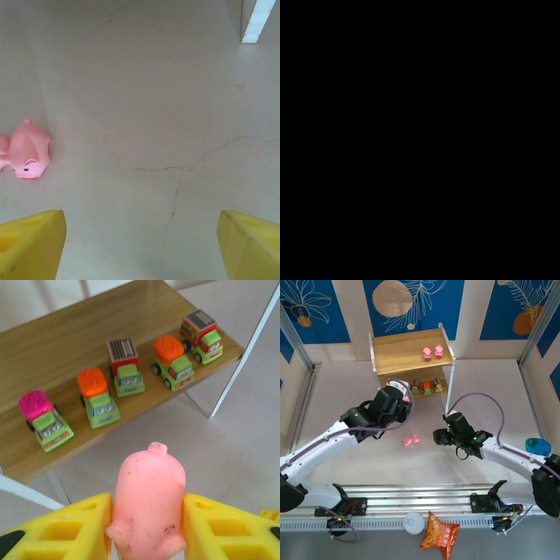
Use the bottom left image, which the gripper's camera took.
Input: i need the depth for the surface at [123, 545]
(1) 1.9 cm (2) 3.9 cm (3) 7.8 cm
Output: (3) 7.8 cm
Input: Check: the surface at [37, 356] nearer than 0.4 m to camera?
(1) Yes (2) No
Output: (1) Yes
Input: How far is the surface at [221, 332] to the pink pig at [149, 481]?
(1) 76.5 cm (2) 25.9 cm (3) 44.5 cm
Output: (2) 25.9 cm
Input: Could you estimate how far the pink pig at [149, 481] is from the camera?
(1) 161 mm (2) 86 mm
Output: (2) 86 mm
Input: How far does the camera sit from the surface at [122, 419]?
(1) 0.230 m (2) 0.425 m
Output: (1) 0.230 m
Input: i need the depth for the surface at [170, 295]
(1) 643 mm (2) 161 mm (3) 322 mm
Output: (3) 322 mm
